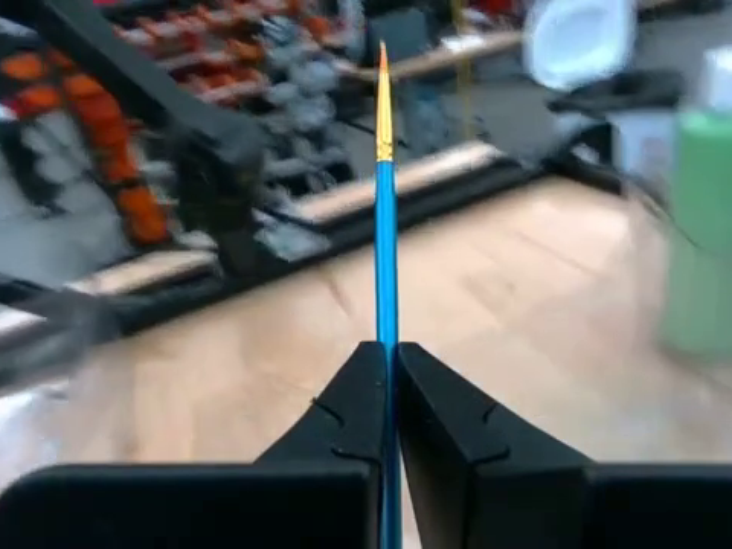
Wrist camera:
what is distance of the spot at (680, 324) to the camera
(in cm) about 30.0cm
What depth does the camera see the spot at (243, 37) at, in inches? about 72.7in
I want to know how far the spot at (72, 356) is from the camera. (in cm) about 42.5cm
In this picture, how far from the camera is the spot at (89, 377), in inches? about 16.1in
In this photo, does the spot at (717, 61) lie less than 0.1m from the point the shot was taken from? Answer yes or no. no
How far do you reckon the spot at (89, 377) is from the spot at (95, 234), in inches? about 91.5in
